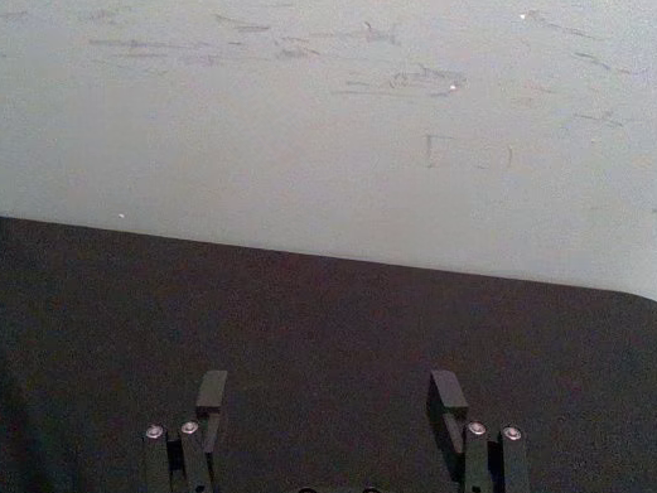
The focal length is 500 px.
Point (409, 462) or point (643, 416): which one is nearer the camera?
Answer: point (409, 462)
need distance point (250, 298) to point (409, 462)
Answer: 156 millimeters
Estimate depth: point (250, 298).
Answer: 365 millimeters
